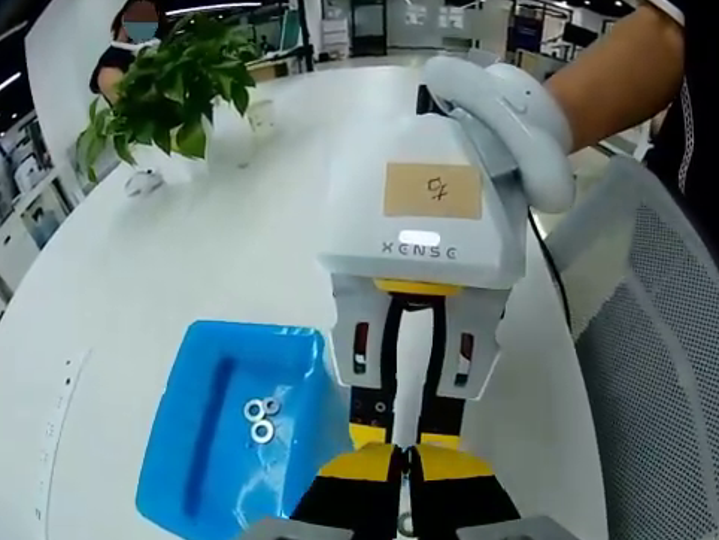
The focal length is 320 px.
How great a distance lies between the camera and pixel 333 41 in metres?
4.91

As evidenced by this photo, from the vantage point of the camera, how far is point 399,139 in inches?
3.37

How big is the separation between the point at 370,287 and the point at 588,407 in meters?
0.22

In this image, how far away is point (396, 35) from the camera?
4738mm

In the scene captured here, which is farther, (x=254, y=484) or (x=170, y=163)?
(x=170, y=163)

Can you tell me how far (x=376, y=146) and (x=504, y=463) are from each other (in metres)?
0.22

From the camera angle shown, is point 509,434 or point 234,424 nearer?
point 509,434

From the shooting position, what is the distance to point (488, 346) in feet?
0.44

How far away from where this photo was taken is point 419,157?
0.08 metres

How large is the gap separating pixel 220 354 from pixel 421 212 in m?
0.24

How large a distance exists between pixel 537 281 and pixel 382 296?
238 mm

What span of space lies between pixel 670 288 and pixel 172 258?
0.59 metres

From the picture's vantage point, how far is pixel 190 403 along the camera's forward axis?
0.704 ft

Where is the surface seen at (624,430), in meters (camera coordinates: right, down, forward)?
(0.239, 0.143, 0.183)

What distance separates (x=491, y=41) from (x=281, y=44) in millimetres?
5067

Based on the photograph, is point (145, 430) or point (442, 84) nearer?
point (442, 84)

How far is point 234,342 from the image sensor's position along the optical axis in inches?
9.60

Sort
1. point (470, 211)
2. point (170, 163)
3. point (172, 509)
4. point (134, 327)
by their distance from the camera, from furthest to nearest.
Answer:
point (170, 163) > point (134, 327) > point (172, 509) > point (470, 211)

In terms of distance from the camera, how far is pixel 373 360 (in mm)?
148

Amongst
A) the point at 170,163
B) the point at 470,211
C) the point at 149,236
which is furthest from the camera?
the point at 170,163

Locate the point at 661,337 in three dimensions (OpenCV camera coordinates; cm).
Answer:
(26.9, 5.3, 18.0)

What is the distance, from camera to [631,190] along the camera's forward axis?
0.23m

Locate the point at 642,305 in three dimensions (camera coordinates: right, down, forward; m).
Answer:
(0.274, 0.027, 0.216)
